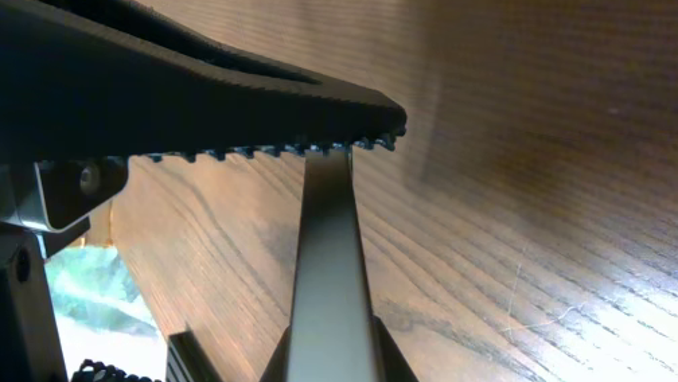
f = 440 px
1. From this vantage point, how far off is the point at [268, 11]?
0.297 meters
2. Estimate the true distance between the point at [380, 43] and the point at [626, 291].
0.148 meters
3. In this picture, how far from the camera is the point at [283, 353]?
0.078 meters
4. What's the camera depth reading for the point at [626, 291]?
0.139 meters
